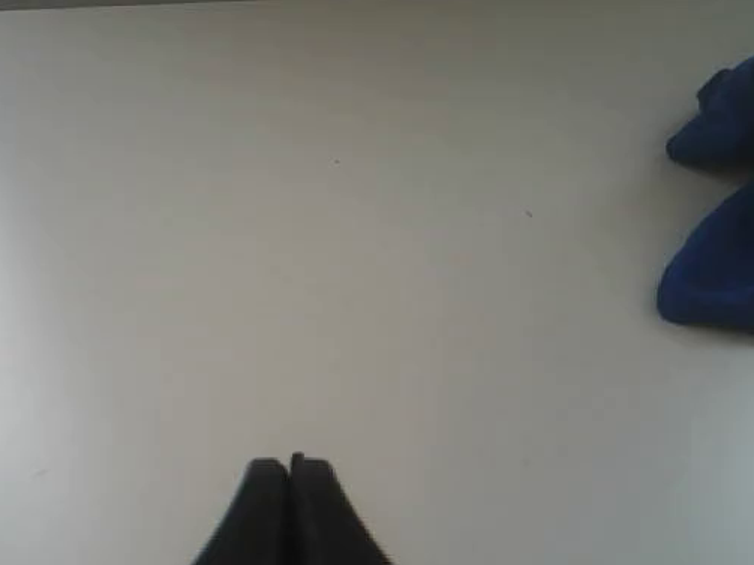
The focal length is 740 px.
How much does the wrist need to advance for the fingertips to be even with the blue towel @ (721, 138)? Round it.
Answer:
31 cm ahead.
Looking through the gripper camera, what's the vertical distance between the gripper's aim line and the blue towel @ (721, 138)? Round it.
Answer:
Target offset 2 cm up.
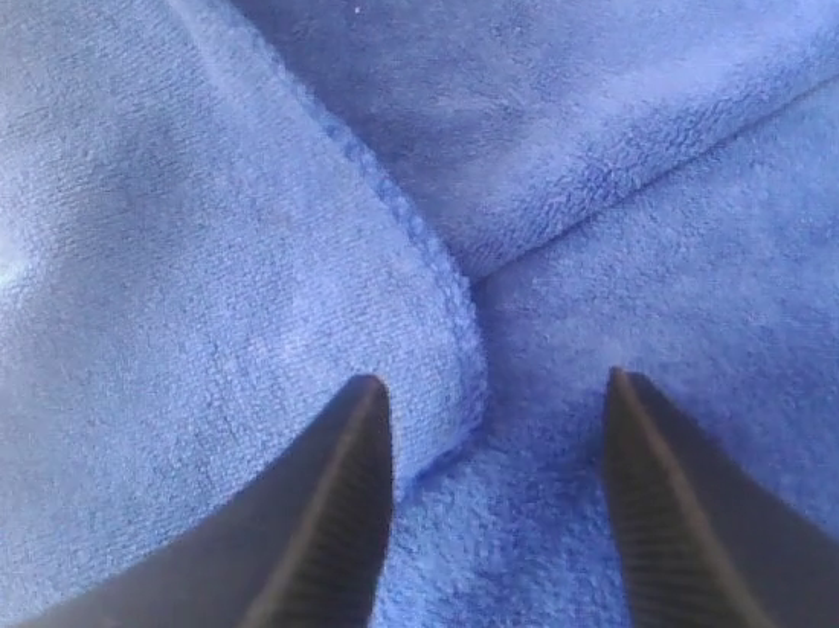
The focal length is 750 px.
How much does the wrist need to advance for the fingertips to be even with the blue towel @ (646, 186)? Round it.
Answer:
3 cm ahead.
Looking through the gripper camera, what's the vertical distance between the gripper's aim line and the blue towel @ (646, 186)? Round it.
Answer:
Target offset 3 cm up.
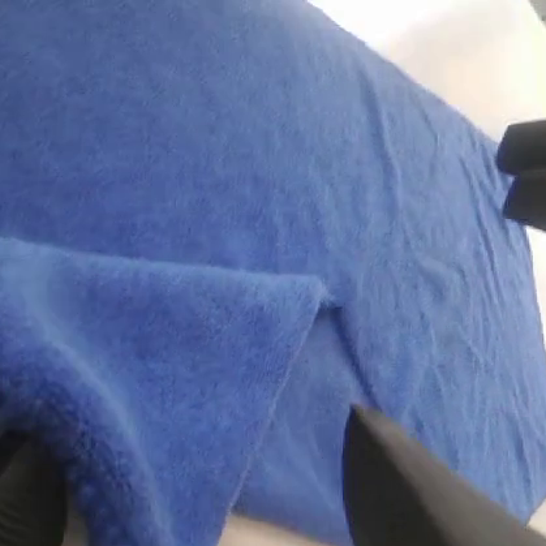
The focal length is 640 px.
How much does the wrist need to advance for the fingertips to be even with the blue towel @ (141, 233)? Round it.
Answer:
7 cm ahead.
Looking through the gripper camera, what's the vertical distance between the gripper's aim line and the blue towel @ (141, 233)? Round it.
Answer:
Target offset 2 cm up.
